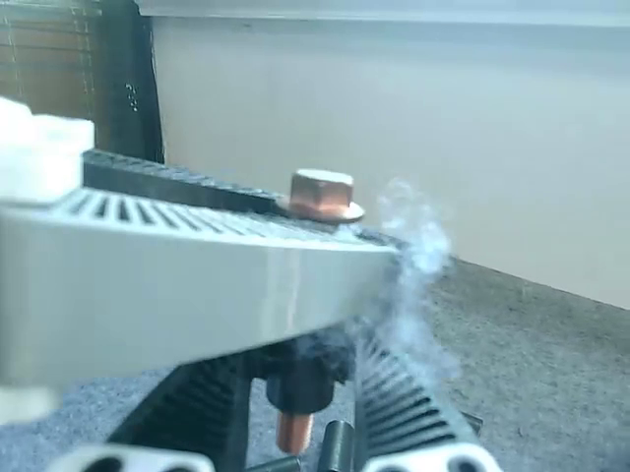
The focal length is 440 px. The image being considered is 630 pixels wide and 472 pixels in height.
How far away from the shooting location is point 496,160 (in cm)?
45.2

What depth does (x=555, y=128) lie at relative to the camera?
16.24 inches

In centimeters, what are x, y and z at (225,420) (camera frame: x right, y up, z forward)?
(-1.9, -3.5, 8.5)

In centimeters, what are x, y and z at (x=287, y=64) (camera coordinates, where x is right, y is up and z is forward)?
(-4.9, 22.0, 56.7)

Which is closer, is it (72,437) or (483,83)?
(72,437)

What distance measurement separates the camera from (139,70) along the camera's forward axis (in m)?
0.71

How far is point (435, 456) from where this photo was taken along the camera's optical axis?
0.239 feet

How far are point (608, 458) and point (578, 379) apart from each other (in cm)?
7.2

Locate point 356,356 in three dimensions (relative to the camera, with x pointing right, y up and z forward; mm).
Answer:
(7, -28, 104)

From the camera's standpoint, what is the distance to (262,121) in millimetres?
622

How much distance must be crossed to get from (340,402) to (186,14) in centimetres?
58.2

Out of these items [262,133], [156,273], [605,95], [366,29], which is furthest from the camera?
[262,133]

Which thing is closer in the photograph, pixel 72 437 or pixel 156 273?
pixel 156 273

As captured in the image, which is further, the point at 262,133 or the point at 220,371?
the point at 262,133

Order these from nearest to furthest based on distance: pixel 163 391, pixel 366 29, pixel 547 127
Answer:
pixel 163 391
pixel 547 127
pixel 366 29

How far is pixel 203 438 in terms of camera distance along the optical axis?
0.262 ft

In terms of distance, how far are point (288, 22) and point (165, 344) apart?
1.830 feet

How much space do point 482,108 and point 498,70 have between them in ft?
0.12

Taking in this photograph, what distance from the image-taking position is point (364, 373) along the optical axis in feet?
0.32

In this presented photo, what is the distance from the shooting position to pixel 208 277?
0.222ft

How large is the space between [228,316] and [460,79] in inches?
17.35

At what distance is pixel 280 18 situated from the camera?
0.55m

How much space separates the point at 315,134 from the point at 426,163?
15.7 centimetres
